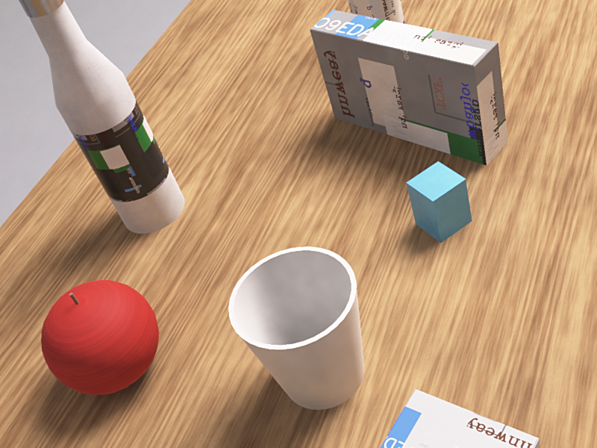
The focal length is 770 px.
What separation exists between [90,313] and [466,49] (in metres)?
0.34

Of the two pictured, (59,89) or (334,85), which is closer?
(59,89)

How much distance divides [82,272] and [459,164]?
342 millimetres

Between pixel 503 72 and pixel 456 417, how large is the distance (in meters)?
0.42

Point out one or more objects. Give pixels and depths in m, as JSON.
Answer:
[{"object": "cup", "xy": [299, 313], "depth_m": 0.537}, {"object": "bottle", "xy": [106, 122], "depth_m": 0.615}, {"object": "box", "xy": [414, 84], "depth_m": 0.635}, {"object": "block", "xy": [439, 201], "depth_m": 0.570}]

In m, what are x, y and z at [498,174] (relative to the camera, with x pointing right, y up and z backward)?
(0.165, 0.041, -0.633)

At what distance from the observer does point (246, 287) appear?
50.3 centimetres

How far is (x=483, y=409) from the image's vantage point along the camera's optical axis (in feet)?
1.59

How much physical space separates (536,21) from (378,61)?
226 mm

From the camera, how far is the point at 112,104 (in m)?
0.61

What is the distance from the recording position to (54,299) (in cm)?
66.6

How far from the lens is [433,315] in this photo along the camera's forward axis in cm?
54.8

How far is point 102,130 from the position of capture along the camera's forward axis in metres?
0.62

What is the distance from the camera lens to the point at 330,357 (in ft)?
1.54

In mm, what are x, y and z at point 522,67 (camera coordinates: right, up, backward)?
(211, 148, -728)

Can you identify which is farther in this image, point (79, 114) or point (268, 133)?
point (268, 133)

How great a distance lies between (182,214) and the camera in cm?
70.3

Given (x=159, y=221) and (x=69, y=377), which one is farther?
(x=159, y=221)
